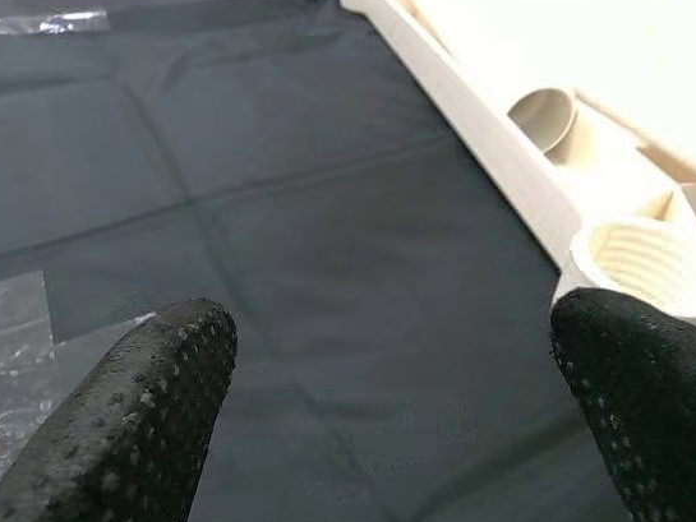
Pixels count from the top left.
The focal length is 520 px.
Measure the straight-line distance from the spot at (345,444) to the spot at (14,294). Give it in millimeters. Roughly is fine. ~148 mm
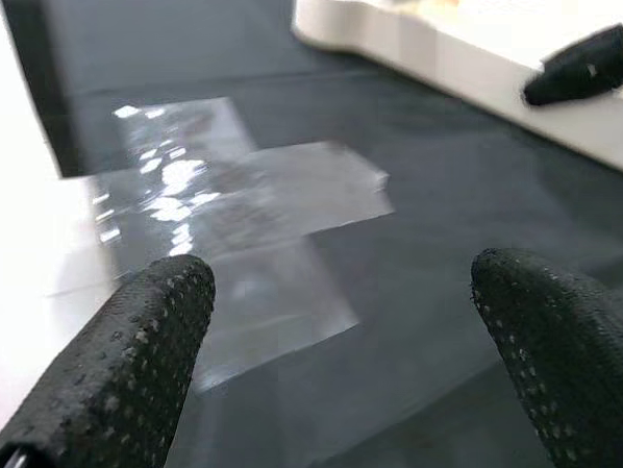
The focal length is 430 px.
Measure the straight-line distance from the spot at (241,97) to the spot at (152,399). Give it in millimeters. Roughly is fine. ~225 mm
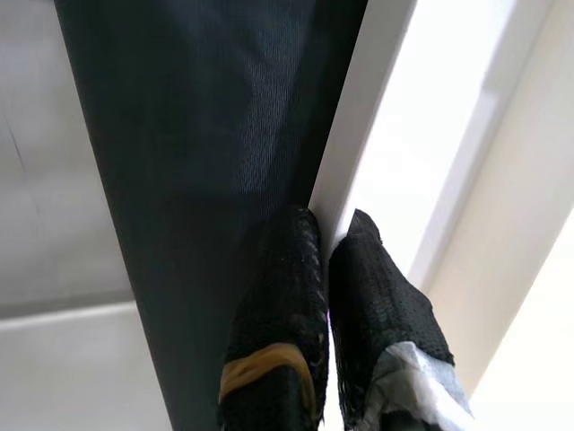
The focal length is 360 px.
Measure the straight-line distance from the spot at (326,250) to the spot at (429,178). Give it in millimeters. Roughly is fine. ~64 mm
